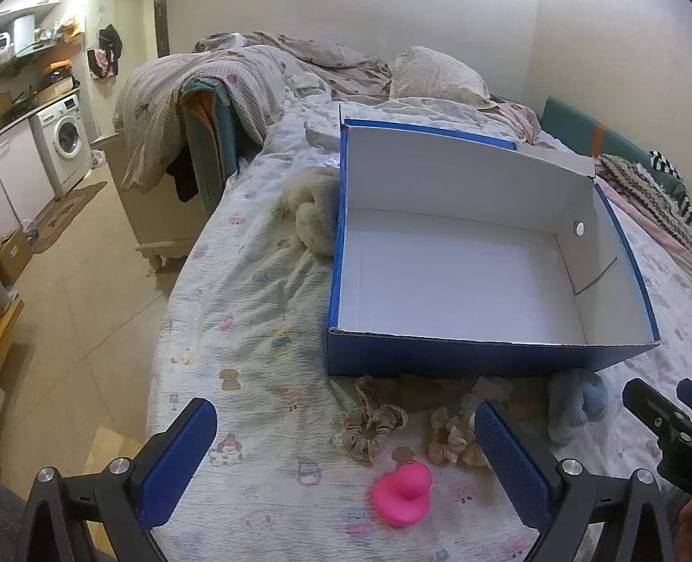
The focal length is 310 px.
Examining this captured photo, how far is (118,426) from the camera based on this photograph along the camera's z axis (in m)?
0.651

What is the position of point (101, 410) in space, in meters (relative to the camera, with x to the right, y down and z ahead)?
(-0.769, 0.382, 0.670)

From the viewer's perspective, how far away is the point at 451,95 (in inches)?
39.96

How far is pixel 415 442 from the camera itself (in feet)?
0.758

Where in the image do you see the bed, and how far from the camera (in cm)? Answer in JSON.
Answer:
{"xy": [249, 293], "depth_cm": 33.9}

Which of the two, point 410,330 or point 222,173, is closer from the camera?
point 410,330

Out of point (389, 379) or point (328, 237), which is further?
point (328, 237)

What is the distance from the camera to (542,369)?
0.239m

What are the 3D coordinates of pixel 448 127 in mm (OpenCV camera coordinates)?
(310, -478, 828)

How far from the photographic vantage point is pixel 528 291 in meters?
0.340

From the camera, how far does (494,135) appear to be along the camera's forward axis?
0.886 m

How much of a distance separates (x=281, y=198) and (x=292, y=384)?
0.953 ft

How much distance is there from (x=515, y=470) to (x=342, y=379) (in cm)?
21.1

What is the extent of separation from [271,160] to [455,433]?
1.769ft

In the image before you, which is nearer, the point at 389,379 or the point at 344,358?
the point at 344,358

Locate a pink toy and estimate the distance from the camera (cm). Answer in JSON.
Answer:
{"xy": [402, 492], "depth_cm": 17.3}

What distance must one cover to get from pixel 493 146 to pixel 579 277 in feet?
0.705

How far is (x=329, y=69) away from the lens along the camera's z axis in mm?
1270

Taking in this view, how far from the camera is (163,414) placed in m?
0.221
